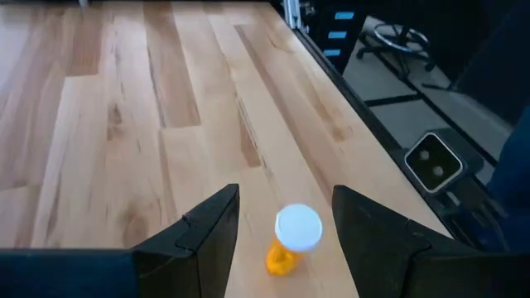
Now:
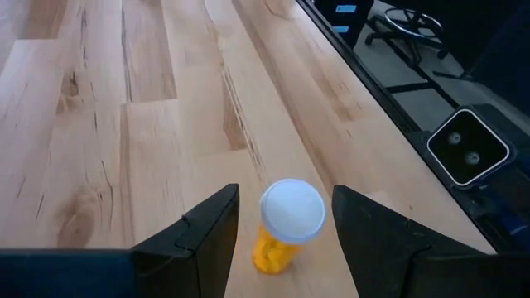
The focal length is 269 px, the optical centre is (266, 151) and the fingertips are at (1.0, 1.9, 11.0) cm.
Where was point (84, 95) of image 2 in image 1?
[127, 123]
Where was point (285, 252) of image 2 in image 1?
[292, 259]
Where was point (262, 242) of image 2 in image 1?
[273, 251]
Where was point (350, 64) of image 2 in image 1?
[342, 91]
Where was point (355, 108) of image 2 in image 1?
[347, 130]
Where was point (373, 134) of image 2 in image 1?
[362, 152]
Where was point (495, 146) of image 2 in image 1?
[453, 161]
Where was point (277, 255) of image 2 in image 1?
[286, 261]
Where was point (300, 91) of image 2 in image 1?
[300, 115]
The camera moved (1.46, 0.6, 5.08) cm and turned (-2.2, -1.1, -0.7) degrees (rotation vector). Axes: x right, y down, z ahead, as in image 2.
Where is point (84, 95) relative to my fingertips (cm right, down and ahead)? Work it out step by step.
Same point in image 1: (127, 123)
Lens distortion: small
With the camera's turn undone = (127, 123) rotated by (2.2, 1.1, 0.7) degrees = (133, 111)
Shift in x = 133 − 84 = 49 px
Pixels from centre = 133 − 266 = -133 px
Depth = (focal length × move right − pixels from centre × move ahead) ÷ shift = (269 × 1.46 − (-133) × 5.08) ÷ 49 = (392.74 − (-675.64)) ÷ 49 = 1068.38 ÷ 49 = 21.8 cm
Right of the camera ≈ -14.9 cm
Down from the camera ≈ -4.6 cm
Offset = (right, down, depth) − fingertips = (-14.9, -4.6, 21.8) − (1.0, 1.9, 11.0) = (-15.9, -6.5, 10.8) cm
Between the fingers? no
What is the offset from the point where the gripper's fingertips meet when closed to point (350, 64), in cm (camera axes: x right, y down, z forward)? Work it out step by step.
Same point in image 1: (342, 91)
Lens distortion: small
With the camera's turn undone = (342, 91) rotated by (2.2, 1.1, 0.7) degrees = (349, 81)
Shift in y = 81 − 64 = 17 px
Pixels from centre = 81 − 151 = -70 px
Depth = (focal length × move down − pixels from centre × move ahead) ÷ shift = (269 × 0.6 − (-70) × 5.08) ÷ 17 = (161.4 − (-355.6)) ÷ 17 = 517 ÷ 17 = 30.4 cm
Right of the camera = (x − centre x) × depth ÷ focal length = (350 − 266) × 30.4 ÷ 269 = 9.5 cm
Down from the camera = (y − centre y) × depth ÷ focal length = (64 − 151) × 30.4 ÷ 269 = -9.8 cm
Offset = (right, down, depth) − fingertips = (9.5, -9.8, 30.4) − (1.0, 1.9, 11.0) = (8.5, -11.7, 19.4) cm
Between the fingers? no
